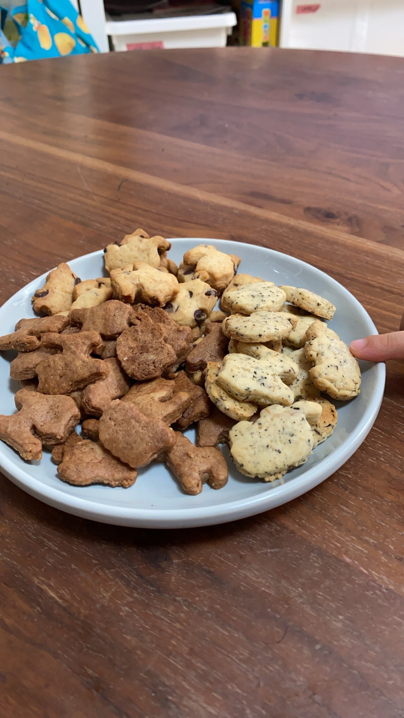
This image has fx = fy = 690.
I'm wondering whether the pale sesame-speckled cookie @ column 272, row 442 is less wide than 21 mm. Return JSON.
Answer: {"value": false}
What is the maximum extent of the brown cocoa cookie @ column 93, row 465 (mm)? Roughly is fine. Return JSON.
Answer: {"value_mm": 40}
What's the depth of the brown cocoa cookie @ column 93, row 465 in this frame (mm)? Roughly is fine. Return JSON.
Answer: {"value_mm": 323}
